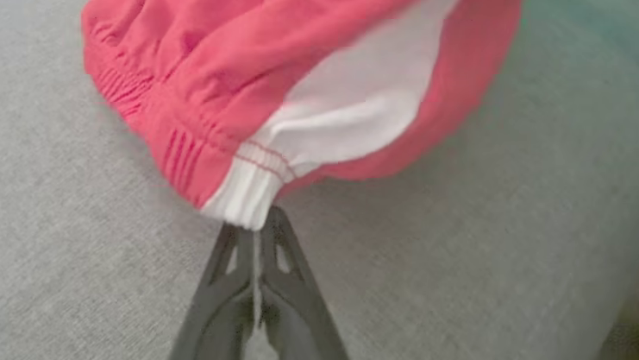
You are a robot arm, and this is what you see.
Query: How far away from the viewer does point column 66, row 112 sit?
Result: It's about 208 millimeters away.
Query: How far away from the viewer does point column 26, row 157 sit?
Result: It's about 190 millimeters away.
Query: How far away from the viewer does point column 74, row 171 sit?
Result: It's about 186 millimeters away.
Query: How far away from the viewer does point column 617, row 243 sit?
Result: It's about 206 millimeters away.
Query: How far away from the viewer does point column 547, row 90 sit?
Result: It's about 247 millimeters away.
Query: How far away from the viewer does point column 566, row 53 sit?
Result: It's about 266 millimeters away.
